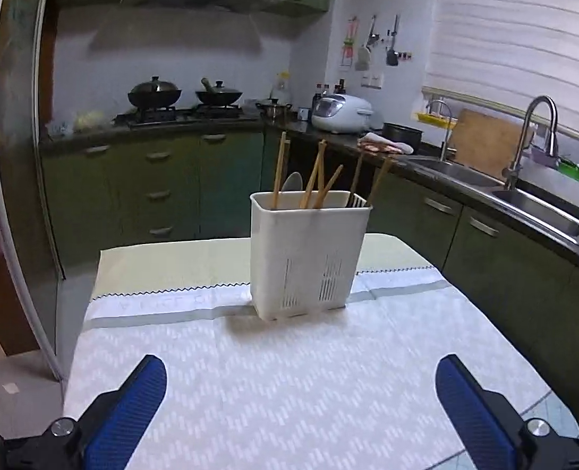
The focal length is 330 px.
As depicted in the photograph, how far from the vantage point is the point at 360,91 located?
75.13 inches

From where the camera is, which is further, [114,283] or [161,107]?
[161,107]

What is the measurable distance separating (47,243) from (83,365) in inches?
57.34

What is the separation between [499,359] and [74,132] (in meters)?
1.93

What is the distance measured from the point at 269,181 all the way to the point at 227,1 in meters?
1.22

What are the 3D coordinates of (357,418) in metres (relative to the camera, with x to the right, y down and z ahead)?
(0.069, 0.186, 0.289)

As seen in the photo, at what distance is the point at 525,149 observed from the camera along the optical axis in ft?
3.76

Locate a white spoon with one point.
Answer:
(291, 183)

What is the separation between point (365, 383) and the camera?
333 millimetres

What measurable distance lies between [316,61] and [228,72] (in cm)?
62.0

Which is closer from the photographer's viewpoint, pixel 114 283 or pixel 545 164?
pixel 114 283

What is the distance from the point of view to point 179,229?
1850 mm

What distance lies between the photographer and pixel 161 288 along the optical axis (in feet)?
1.50

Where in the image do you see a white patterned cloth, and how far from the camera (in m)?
(282, 397), 0.310 m

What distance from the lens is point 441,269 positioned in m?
1.02

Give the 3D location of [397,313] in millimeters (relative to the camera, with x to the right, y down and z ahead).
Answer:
(159, 115, 456)

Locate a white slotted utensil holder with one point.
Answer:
[309,253]

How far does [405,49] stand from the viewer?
5.166 ft

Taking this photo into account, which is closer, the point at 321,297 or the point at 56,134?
the point at 321,297

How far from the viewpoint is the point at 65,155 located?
130.7 centimetres
